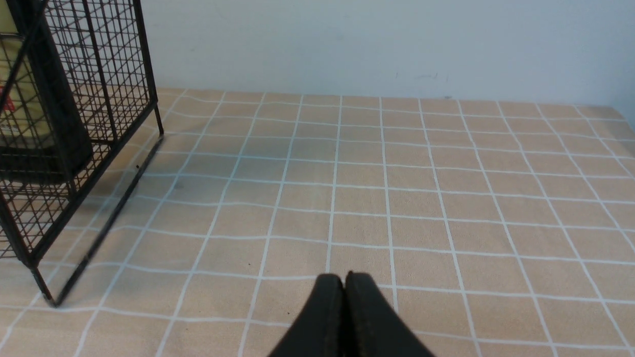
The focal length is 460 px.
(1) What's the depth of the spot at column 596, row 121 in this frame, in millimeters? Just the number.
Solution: 547
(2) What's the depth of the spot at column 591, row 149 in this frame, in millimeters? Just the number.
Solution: 497
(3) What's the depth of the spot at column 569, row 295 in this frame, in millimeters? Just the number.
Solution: 330
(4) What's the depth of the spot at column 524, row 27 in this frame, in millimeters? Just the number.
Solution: 532
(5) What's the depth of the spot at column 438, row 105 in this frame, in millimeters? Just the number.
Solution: 576
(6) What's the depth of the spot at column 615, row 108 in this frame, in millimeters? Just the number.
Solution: 580
